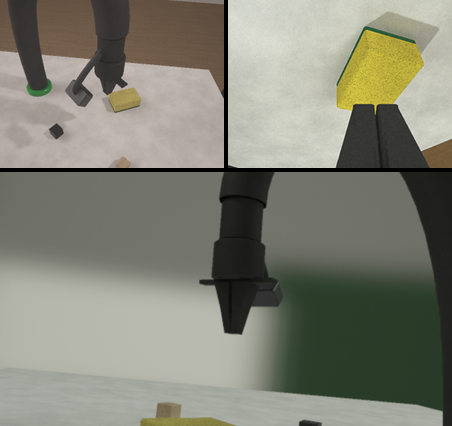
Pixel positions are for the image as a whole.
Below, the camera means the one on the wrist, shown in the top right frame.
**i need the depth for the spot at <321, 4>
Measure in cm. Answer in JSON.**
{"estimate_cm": 21.3}

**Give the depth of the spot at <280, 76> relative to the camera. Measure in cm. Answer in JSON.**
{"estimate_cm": 28.7}

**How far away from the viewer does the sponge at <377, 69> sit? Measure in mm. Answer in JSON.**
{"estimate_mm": 223}

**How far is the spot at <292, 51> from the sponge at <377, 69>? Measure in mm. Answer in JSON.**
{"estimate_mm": 101}

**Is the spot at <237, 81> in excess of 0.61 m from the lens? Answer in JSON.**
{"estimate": false}

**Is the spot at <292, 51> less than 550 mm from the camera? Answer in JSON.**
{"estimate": true}

